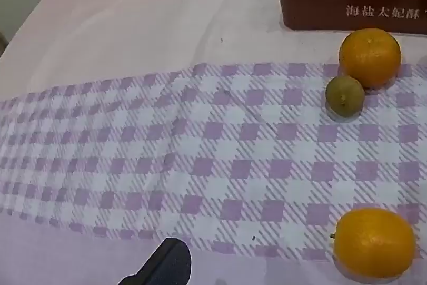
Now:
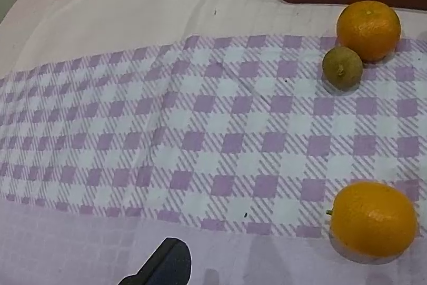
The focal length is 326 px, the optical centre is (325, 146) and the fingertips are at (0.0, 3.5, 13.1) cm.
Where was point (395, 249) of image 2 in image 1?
[395, 270]
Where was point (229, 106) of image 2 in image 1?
[237, 133]
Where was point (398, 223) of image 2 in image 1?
[398, 246]
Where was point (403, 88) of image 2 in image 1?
[403, 114]
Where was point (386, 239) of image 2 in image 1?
[387, 261]
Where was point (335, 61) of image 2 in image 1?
[337, 90]
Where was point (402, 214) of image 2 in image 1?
[402, 237]
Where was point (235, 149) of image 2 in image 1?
[243, 175]
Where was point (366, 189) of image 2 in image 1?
[367, 213]
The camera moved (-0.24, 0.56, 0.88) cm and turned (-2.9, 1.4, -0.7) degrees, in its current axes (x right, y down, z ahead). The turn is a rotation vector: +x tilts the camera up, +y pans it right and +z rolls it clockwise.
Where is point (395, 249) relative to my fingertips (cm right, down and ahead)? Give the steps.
Match in image 1: (395, 270)
Lens distortion: too large to triangulate
Depth: about 14.0 cm
Right of the camera: about 3.1 cm
Down from the camera: about 4.7 cm
From the fingertips = (right, down, depth) - fingertips = (3.1, 4.7, 14.0) - (0.0, 3.5, 13.1) = (3.1, 1.2, 0.9) cm
Is that point where the fingertips would close? maybe
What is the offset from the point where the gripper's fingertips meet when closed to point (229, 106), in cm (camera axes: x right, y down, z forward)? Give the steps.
Match in image 1: (237, 133)
Lens distortion: small
Without the rotation = (237, 133) rotated by (2.9, -1.4, 0.7) degrees = (228, 115)
Disparity in y = 115 - 106 = 9 px, too small to triangulate
Depth: about 19.6 cm
Right of the camera: about -6.0 cm
Down from the camera: about -2.5 cm
From the fingertips = (right, down, depth) - fingertips = (-6.0, -2.5, 19.6) - (0.0, 3.5, 13.1) = (-6.0, -6.0, 6.5) cm
Is that point where the fingertips would close? no
